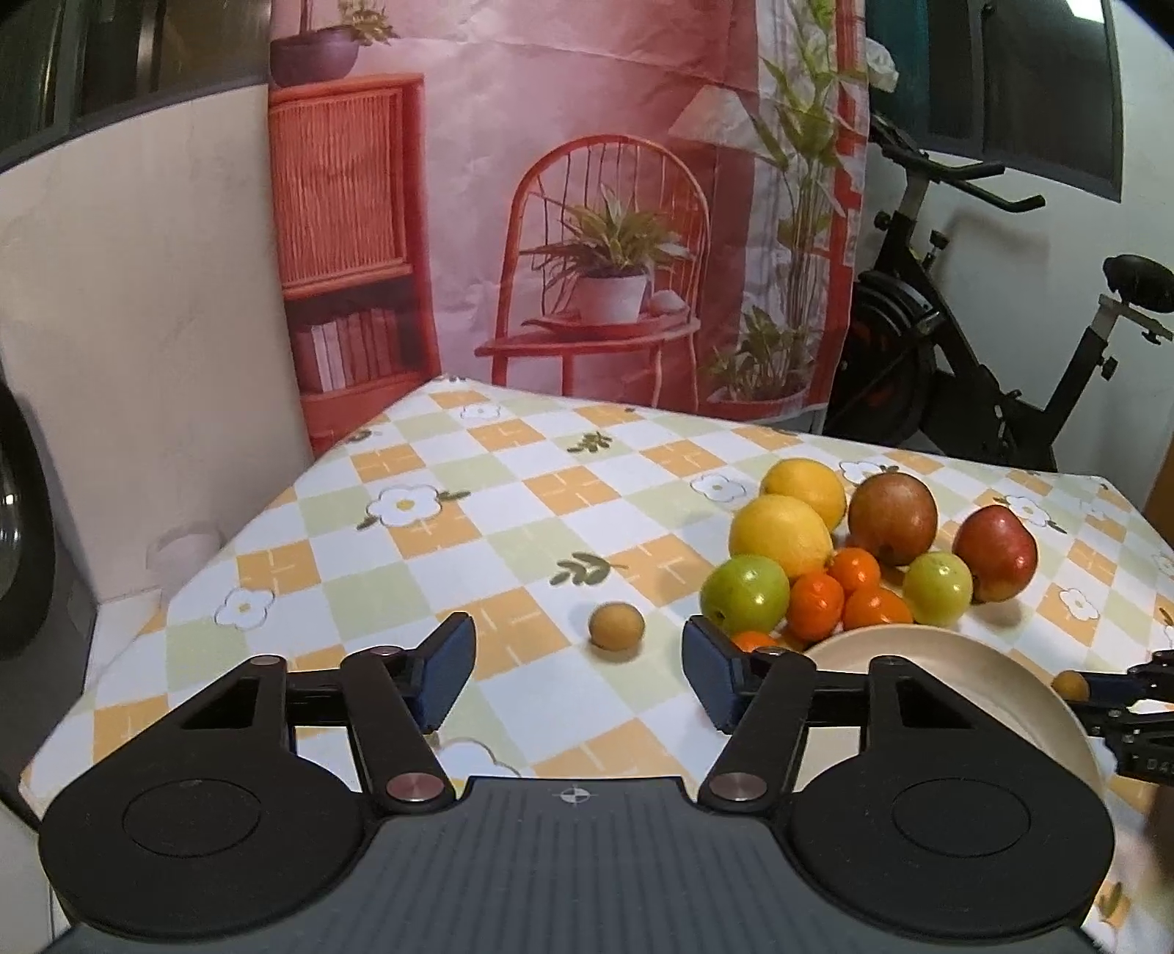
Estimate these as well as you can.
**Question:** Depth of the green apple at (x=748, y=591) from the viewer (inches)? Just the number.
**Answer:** 10.4

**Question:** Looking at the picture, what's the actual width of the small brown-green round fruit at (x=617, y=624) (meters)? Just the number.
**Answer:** 0.028

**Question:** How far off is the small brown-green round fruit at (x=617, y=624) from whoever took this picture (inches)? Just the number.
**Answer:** 10.7

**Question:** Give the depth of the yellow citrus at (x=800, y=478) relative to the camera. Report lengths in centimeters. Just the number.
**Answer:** 33.9

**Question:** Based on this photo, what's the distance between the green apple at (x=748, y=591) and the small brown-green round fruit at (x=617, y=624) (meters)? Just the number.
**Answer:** 0.068

